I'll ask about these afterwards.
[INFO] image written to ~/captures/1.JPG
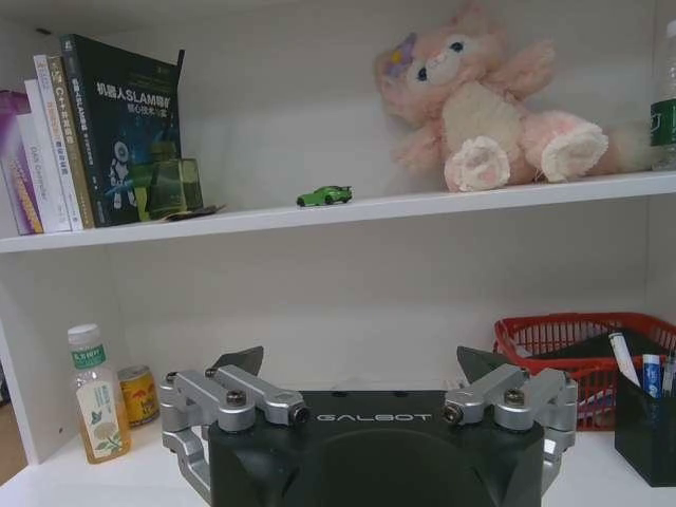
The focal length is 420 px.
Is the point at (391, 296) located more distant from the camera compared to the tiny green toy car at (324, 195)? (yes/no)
yes

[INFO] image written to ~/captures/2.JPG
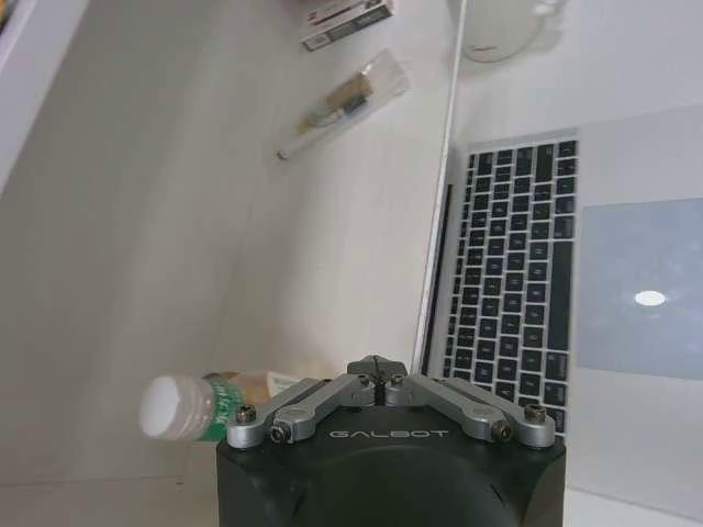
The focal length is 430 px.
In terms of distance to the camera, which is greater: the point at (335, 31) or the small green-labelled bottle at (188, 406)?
the point at (335, 31)

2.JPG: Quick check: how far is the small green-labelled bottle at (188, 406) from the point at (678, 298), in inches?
approximately 13.6 inches

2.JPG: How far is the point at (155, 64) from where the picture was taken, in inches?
approximately 19.4 inches

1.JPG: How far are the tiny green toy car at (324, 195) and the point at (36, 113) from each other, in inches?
approximately 16.5 inches

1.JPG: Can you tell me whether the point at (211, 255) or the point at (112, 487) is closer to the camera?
the point at (112, 487)

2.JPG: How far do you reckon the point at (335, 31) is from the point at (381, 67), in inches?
approximately 4.9 inches

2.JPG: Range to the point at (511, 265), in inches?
approximately 15.0 inches

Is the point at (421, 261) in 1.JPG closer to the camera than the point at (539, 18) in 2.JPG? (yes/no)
no

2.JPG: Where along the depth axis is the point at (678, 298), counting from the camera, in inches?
approximately 12.1 inches

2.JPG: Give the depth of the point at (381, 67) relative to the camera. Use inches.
approximately 22.0 inches

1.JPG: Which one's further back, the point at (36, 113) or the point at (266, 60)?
the point at (266, 60)

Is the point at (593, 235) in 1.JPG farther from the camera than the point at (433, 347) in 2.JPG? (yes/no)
yes

